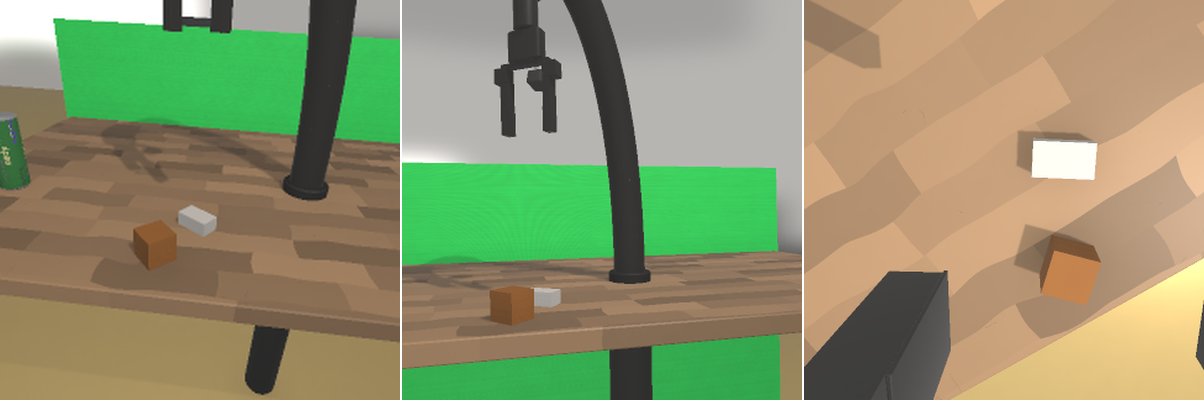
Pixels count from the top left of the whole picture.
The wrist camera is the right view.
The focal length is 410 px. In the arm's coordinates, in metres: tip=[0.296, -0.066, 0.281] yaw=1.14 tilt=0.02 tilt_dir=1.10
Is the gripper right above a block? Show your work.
Block: at (1063, 158)
Spot straight below the gripper: (1041, 163)
Offset right in the image ≈ 0.019 m
Offset up in the image ≈ 0.004 m
Image right, in the arm's axes = (cos(yaw), sin(yaw)) = (cos(1.14), sin(1.14)) = (0.418, 0.909)
Image up, in the arm's axes = (-sin(yaw), cos(yaw)) = (-0.909, 0.418)
Move = offset right × image right + offset up × image up = 0.019 × (0.418, 0.909) + 0.004 × (-0.909, 0.418) = (0.004, 0.019) m
Target = tip + move = (0.296, -0.066) + (0.004, 0.019) = (0.300, -0.047) m
Distance to move = √(0.004² + 0.019²) = 0.019 m
Lined up (within 0.02 m)? 0.019 < 0.02, so yes
